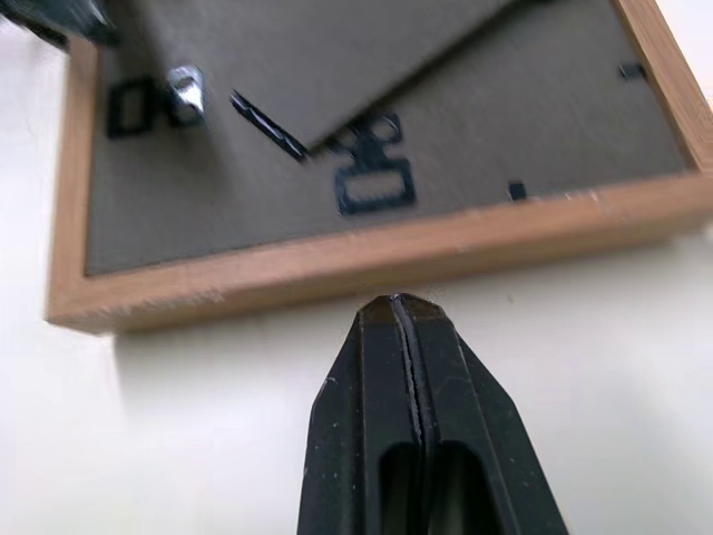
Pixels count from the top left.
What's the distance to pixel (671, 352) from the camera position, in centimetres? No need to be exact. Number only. 11
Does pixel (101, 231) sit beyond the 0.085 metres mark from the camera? yes
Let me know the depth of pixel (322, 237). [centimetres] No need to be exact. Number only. 11
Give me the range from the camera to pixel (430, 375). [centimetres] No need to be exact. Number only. 7
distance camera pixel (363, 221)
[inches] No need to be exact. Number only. 4
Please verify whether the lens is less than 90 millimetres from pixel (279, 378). no
